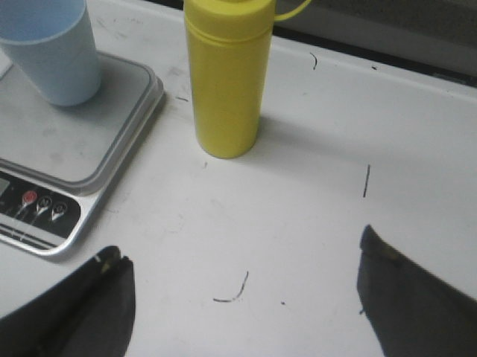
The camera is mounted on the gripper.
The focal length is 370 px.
the bottle in-plane gripper correction: left 9 mm; up 71 mm
end effector aim correction toward the cup at [47, 39]: left 139 mm; up 66 mm
the scale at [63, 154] depth value: 317 mm
lateral gap from the fingertips to the scale: left 153 mm
